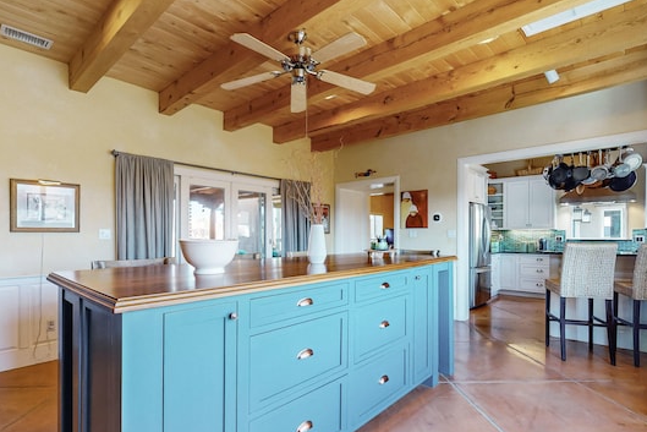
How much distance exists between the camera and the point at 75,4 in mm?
2456

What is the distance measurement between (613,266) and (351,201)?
3.90 meters

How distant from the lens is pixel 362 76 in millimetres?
3170

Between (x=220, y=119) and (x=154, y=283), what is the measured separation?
3700 millimetres

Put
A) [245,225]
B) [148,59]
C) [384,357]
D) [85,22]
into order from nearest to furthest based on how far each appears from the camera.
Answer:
[384,357] → [85,22] → [148,59] → [245,225]

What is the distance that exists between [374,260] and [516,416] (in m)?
1.31

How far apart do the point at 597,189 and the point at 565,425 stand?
5669mm

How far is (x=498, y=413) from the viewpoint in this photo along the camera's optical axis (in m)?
2.26

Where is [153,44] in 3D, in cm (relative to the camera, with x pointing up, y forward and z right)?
(144, 302, -144)

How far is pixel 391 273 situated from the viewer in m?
2.14

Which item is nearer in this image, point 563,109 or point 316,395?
point 316,395

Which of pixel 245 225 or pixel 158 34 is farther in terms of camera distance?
pixel 245 225

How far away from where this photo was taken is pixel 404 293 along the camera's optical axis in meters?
2.26

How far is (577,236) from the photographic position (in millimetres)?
6649

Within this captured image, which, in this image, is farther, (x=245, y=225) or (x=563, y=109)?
(x=245, y=225)

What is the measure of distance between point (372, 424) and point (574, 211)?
645cm

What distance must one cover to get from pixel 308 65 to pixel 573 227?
6413 mm

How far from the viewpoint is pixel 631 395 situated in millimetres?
2534

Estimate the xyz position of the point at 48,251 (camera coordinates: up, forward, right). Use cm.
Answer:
(-33, 316, -254)

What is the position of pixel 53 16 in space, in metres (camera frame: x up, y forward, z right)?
(1.45, 2.59, -1.98)

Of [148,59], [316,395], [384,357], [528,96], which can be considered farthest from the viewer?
[528,96]

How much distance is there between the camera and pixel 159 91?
3949 mm

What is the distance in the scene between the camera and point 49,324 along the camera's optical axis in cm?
314
